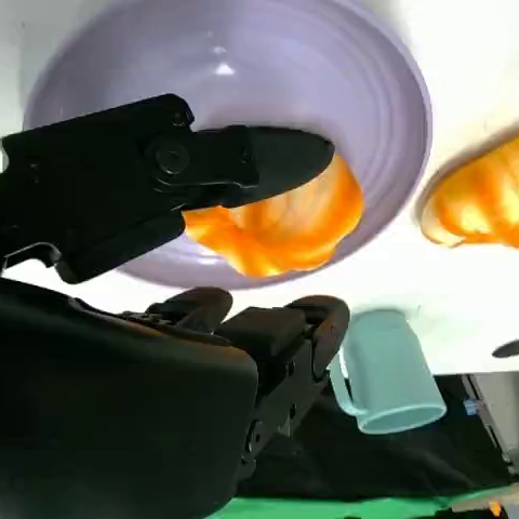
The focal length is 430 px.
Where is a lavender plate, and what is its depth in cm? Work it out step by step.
Location: (315, 65)
Opposite edges: (93, 21), (423, 164)
Size in the image = √((423 - 93)² + (164 - 21)²) = 360 px
Physical size ≈ 16.6 cm
Depth = focal length · physical size / size in the image = 430 · 16.6 / 360 = 19.8 cm
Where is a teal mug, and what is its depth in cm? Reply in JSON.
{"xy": [397, 397], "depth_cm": 35.3}
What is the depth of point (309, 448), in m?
0.81
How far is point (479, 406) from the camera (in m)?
1.04
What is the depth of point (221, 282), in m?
0.29
